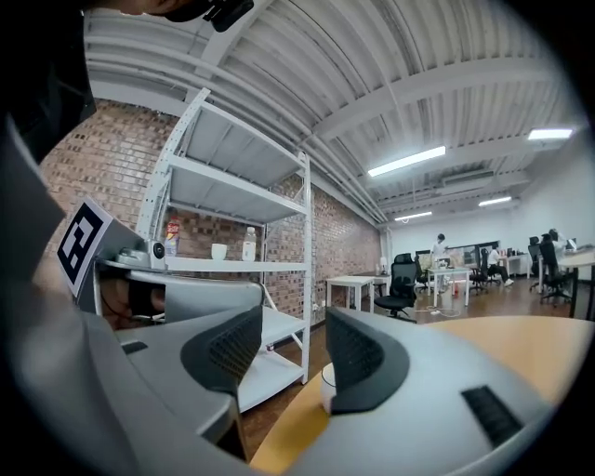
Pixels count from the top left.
What's the distance from my viewpoint to the spot at pixel x=404, y=150 in feet? Number only.
6.1
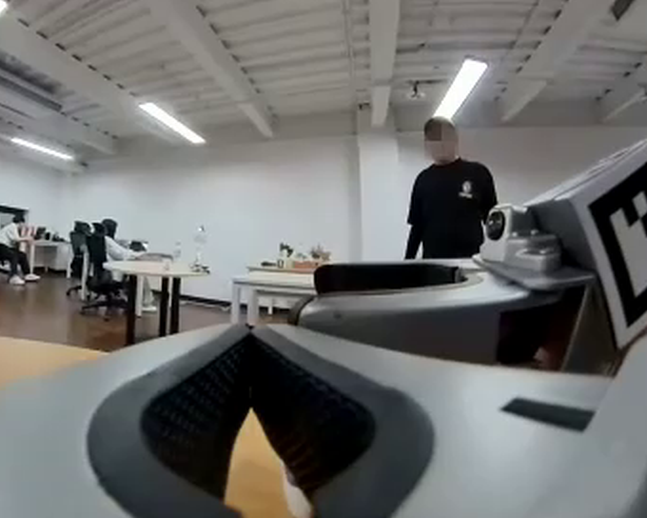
What's the distance from my viewpoint to the spot at pixel x=198, y=244 in feet? Number only.
7.4
